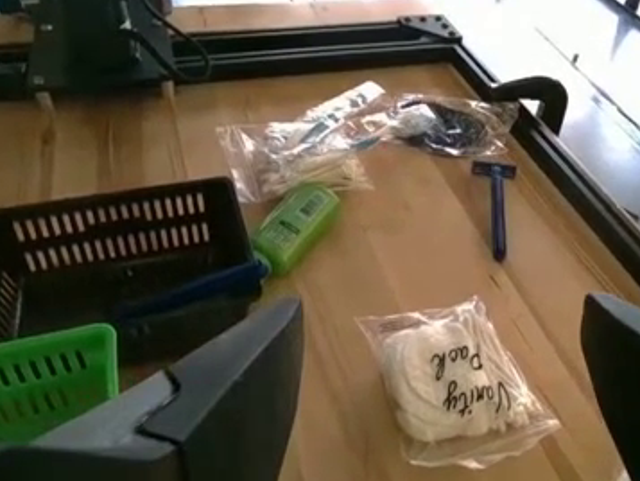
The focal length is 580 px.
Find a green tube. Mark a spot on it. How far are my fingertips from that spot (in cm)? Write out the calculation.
Where the fingertips would meet: pixel (455, 312), depth: about 10.9 cm
Green tube: pixel (293, 227), depth: about 41.1 cm
Forward = object depth - fingertip depth = 41.1 - 10.9 = 30.2 cm
Right of the fingertips: about -8.6 cm
Down from the fingertips: about -0.9 cm
Total distance = sqrt(forward^2 + right^2 + down^2) = sqrt(30.2^2 + (-8.6)^2 + (-0.9)^2) = 31.4 cm
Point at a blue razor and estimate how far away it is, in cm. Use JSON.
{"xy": [497, 207], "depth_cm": 47.1}
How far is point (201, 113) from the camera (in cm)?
54.1
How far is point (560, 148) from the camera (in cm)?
54.2
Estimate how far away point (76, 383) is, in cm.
30.4
